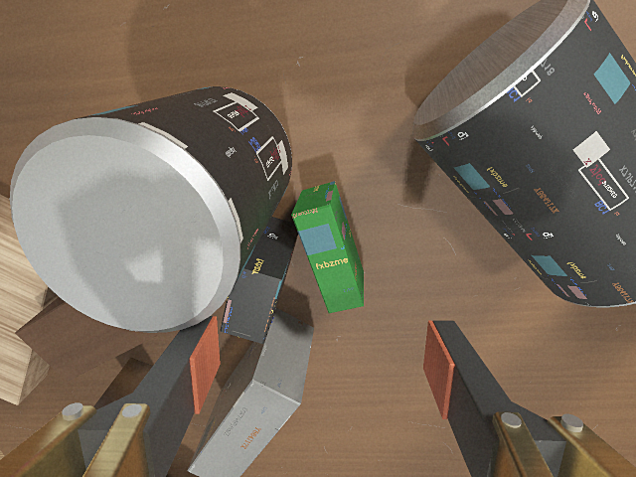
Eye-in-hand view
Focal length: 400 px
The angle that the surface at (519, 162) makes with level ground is 25 degrees.
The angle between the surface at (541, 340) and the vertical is 90 degrees.
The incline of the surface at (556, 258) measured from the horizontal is 45 degrees.
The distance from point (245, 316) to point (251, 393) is 5 centimetres.
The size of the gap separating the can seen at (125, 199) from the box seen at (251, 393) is 6 centimetres.
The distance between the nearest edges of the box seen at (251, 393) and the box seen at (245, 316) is 2 centimetres.
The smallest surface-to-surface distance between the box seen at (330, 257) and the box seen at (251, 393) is 4 centimetres.
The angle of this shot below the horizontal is 64 degrees.
